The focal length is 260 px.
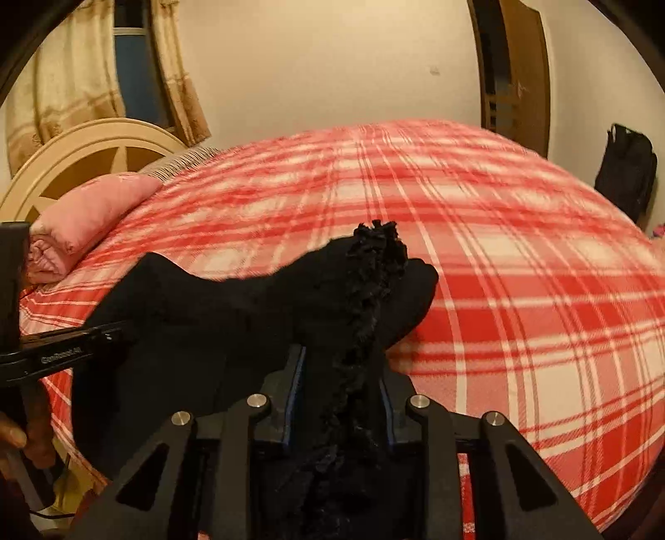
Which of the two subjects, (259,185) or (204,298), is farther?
(259,185)

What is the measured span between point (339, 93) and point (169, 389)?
6.958 ft

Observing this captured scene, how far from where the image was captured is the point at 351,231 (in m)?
0.296

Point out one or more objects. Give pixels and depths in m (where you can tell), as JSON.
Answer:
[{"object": "cream headboard", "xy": [83, 154]}, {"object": "pants", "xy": [233, 316], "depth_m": 0.178}, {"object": "curtained window", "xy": [125, 75]}]

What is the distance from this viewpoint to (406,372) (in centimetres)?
15.8

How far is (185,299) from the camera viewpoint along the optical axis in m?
0.197

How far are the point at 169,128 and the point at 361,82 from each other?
1.499 m

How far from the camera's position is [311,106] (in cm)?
160.6

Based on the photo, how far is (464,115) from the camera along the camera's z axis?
5.566ft

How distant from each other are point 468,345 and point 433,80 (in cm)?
235.8

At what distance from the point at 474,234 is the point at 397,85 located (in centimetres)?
206.4

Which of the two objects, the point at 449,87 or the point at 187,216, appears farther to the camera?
the point at 449,87

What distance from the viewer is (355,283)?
0.147 metres

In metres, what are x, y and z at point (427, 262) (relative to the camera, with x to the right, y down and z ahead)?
(0.088, -0.022, 0.233)

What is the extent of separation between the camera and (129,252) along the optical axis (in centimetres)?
40.0

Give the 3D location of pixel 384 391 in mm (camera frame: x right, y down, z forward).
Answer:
(17, 37, 82)

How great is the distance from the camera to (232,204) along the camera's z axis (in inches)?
18.44

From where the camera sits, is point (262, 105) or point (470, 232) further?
point (262, 105)
